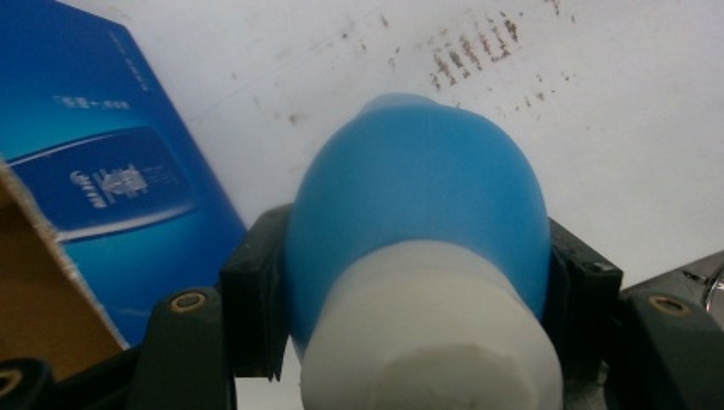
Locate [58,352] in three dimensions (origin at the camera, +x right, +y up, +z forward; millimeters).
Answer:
(-188, -93, 229)

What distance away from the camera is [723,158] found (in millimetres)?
286

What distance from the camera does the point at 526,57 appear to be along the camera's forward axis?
27.7 cm

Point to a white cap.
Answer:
(432, 340)

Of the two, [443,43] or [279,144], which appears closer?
[443,43]

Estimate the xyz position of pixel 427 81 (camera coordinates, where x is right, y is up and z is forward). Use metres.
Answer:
(0.052, 0.095, 0.286)

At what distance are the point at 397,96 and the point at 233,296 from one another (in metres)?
0.244

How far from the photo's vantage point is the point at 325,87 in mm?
292

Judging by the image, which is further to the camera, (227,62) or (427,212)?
(227,62)

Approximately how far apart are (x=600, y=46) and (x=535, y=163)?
95 mm

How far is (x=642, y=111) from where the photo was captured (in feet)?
0.922

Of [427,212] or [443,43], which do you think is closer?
[427,212]

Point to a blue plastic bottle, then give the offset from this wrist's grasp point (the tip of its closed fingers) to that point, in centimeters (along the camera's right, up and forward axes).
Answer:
(419, 212), offset (0.1, 0.5, -3.7)

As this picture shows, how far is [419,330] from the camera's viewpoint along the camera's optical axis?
0.053m

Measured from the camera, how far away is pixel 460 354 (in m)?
0.051

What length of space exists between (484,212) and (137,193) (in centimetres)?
21.4

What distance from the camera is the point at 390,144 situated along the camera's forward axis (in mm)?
83

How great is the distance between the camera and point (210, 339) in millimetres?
61

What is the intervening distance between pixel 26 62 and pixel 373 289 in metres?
0.232
